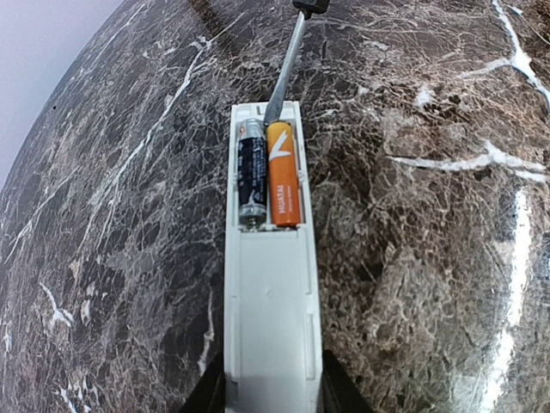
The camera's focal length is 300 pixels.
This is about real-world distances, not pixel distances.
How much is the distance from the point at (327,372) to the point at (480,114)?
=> I'd say 12.3 cm.
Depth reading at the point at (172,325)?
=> That's 12.6 cm.
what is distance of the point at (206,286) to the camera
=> Close to 12.7 cm.
